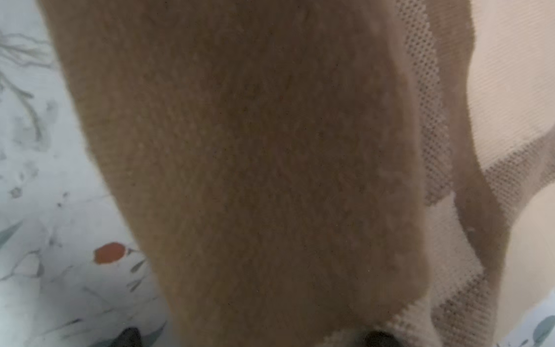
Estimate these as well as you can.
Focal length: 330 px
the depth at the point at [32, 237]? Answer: Estimated at 8.2 centimetres.
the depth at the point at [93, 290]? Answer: Estimated at 9.1 centimetres.
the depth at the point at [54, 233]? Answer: Estimated at 8.5 centimetres.
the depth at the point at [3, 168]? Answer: Estimated at 7.8 centimetres.
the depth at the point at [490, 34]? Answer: Estimated at 14.3 centimetres.
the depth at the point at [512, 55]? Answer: Estimated at 15.2 centimetres.
